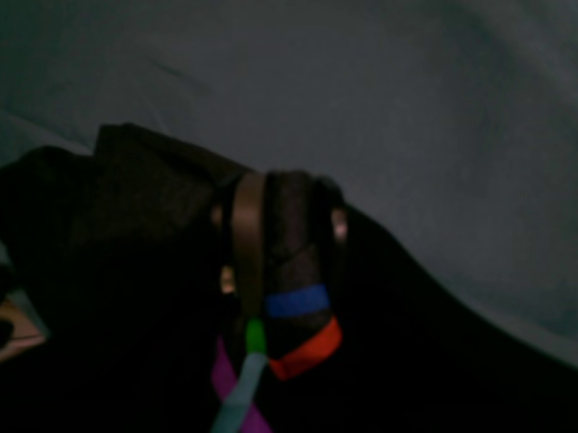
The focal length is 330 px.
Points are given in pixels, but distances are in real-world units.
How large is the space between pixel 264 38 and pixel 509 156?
0.11 metres

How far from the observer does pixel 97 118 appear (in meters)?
0.22

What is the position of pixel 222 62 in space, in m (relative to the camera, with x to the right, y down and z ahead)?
(-0.032, -0.074, 0.157)

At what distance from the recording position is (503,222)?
0.324 ft

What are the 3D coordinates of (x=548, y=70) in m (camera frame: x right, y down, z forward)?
(0.072, -0.041, 0.091)

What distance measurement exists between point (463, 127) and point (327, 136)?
0.156ft

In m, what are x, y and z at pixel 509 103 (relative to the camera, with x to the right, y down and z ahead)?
(0.064, -0.033, 0.096)

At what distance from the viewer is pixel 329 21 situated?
0.418 feet

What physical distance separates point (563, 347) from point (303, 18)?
144 millimetres

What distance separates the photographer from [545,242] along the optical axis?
94 mm

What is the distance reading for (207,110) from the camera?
164 mm

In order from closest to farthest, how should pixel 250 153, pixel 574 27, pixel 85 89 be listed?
pixel 574 27, pixel 250 153, pixel 85 89

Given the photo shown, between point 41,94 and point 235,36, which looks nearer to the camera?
point 235,36

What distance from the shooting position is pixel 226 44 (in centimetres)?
15.6

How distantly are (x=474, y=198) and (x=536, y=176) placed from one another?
0.66 inches

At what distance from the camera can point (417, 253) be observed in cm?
11.3

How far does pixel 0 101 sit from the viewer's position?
1.018 feet

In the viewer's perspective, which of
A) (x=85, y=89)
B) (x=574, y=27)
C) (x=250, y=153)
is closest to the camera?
(x=574, y=27)

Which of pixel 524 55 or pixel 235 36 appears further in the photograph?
pixel 235 36

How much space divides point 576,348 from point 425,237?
50 mm

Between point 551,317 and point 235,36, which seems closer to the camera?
point 551,317

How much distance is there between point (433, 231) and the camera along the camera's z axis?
11.0cm

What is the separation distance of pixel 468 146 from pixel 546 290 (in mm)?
48
